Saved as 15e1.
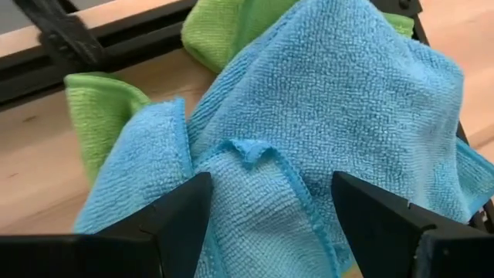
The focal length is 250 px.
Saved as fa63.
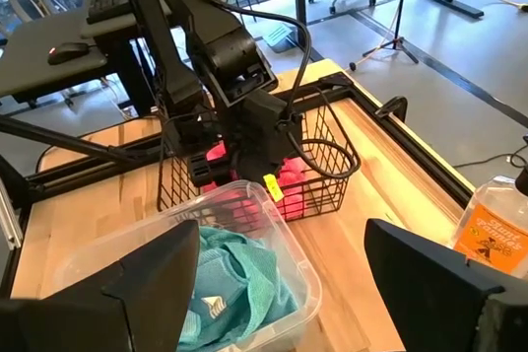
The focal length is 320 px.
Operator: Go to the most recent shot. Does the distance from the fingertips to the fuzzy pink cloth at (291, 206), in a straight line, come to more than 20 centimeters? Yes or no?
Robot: yes
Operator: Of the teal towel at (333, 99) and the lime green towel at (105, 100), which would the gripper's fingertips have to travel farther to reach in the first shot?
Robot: the lime green towel
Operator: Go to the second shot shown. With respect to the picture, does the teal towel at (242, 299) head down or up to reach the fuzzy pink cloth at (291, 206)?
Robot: up
